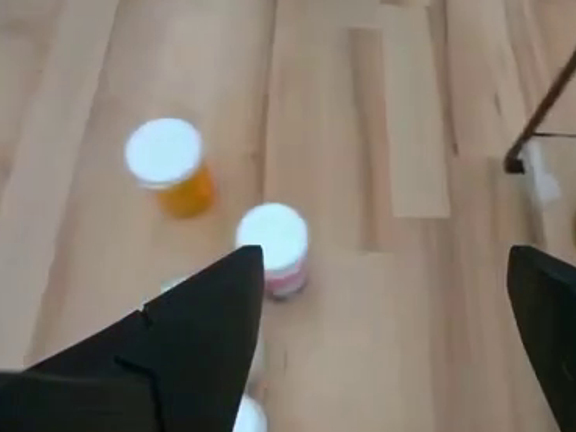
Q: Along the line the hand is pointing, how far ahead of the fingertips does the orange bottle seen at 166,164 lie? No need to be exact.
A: 19 centimetres more.
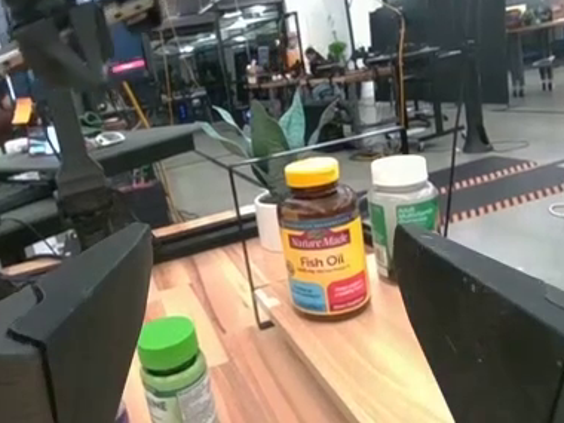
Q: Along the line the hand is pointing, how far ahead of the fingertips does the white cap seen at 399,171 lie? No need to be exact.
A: 32 centimetres more.
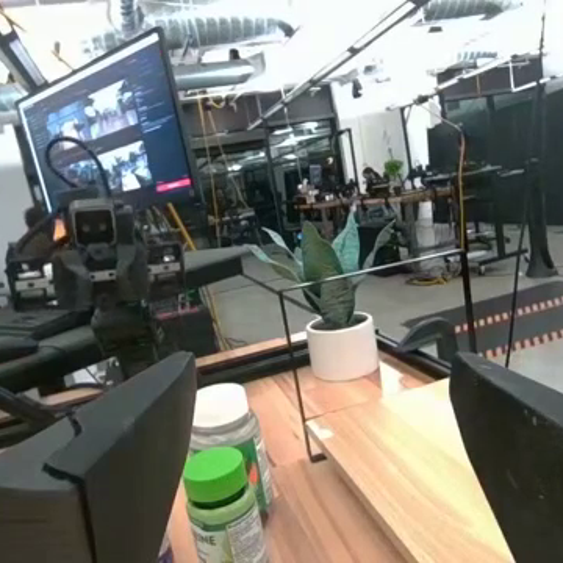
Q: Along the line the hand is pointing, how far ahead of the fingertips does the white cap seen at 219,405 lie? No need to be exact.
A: 25 centimetres more.
